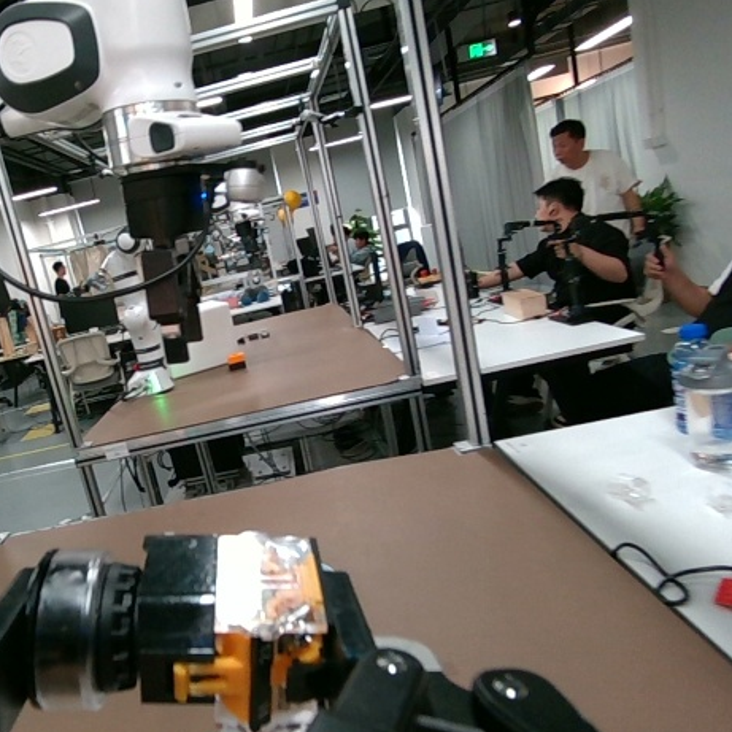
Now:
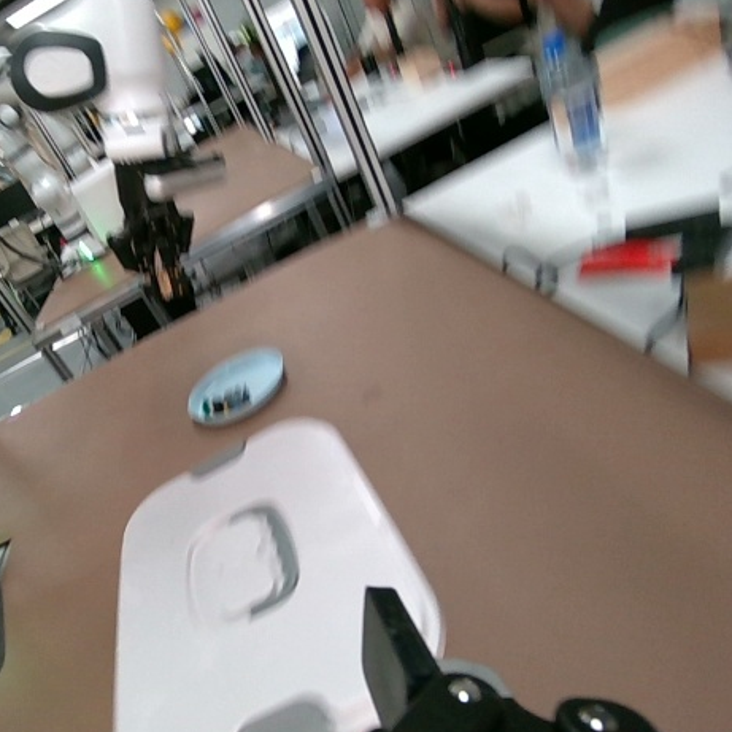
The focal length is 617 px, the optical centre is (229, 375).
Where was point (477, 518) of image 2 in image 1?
out of view
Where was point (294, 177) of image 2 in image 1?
[380, 375]
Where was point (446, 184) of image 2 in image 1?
[550, 438]
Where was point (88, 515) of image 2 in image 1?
hidden
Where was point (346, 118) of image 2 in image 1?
[459, 341]
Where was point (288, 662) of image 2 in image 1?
out of view
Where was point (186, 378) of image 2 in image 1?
hidden
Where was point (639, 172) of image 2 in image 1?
out of view
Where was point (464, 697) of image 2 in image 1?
on the gripper
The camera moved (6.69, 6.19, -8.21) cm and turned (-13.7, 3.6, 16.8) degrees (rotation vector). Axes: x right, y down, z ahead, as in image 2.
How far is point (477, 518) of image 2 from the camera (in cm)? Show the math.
Same point in image 1: out of view, so can't triangulate
Depth ≈ 62.2 cm
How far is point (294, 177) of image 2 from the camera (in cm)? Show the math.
Same point in image 1: (380, 375)
Lens distortion: small
Without the rotation = (380, 375) rotated by (13.7, -3.6, -16.8) degrees = (316, 188)
Disparity in x = 316 - 294 = 22 px
Pixels from centre = 316 - 229 = 87 px
Depth = (focal length * move right - pixels from centre * move ahead) / disparity = (617 * 6.69 - 87 * (-8.21)) / 22 = (4127.73 - (-714.27)) / 22 = 4842 / 22 = 220.1 cm
